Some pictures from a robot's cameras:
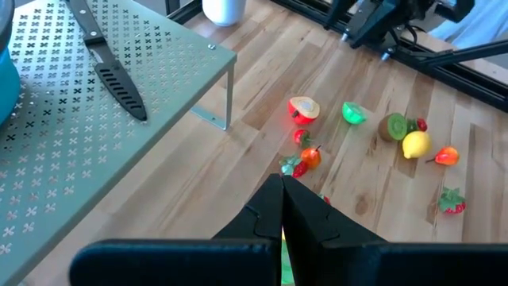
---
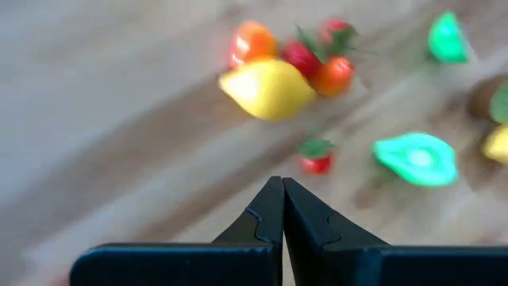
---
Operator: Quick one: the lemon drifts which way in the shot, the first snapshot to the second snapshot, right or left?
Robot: Left
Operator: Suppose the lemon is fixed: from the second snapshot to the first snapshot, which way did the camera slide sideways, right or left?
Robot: Left
